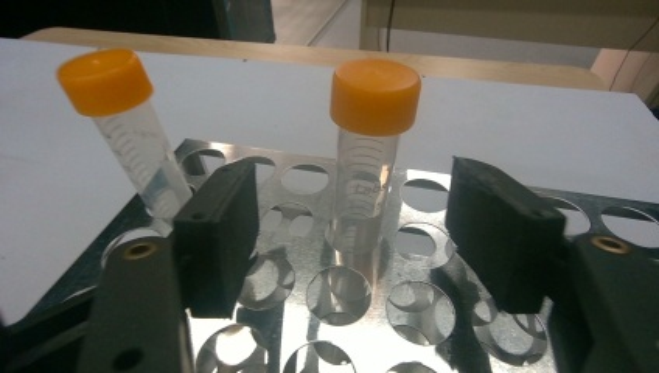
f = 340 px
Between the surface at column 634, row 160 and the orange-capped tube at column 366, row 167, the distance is 10.6 inches.
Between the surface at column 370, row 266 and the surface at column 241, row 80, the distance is 12.4 inches.
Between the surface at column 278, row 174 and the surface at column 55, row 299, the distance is 2.9 inches.
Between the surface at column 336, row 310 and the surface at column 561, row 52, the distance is 98.1 inches.
